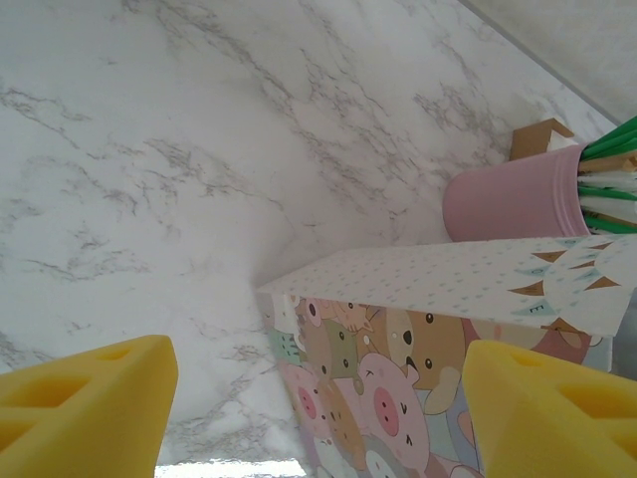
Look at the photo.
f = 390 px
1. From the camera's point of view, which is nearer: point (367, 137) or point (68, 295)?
point (68, 295)
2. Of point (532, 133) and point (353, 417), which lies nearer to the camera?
point (353, 417)
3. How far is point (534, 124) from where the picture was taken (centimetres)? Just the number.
53.2
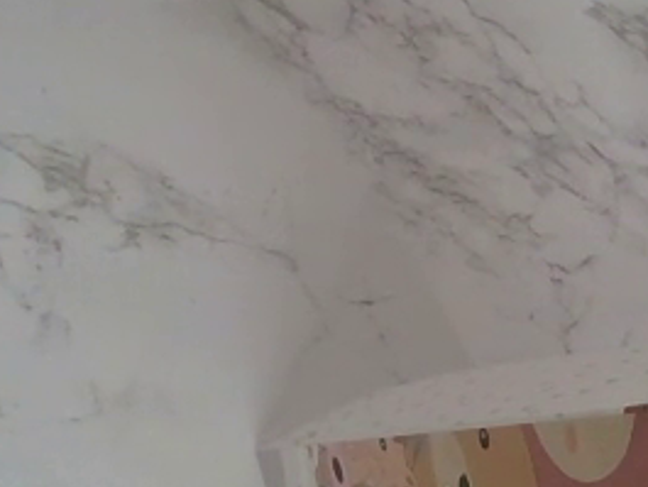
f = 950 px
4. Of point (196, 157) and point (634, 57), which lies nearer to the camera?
point (196, 157)
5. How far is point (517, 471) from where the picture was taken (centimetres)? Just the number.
20.1
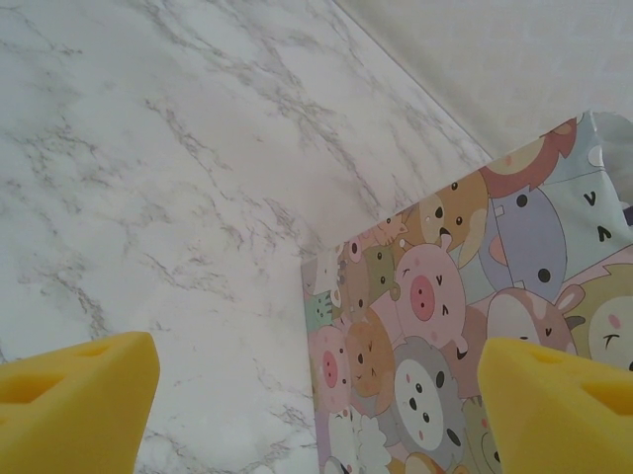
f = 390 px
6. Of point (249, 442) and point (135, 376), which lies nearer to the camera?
point (135, 376)
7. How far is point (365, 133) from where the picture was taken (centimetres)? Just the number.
48.6
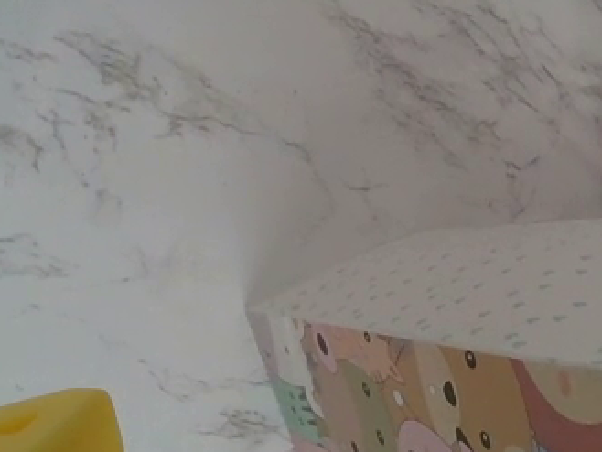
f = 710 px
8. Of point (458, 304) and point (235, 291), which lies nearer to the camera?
point (458, 304)
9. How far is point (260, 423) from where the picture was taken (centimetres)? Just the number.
36.1
